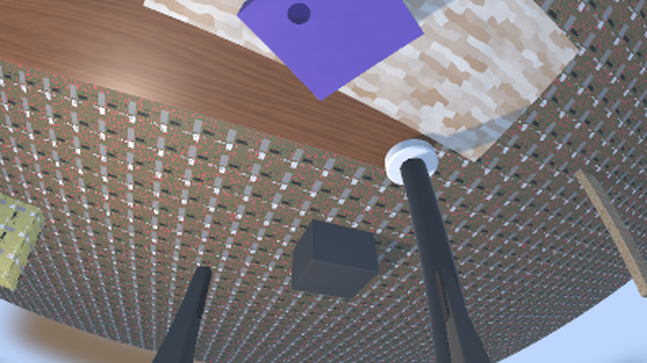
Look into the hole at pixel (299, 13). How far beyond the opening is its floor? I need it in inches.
0.9

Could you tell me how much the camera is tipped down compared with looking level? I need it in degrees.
45

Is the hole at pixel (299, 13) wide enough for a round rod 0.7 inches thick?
Yes.

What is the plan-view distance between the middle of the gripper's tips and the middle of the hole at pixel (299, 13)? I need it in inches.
0.9

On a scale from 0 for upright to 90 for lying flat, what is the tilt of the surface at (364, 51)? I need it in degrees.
90

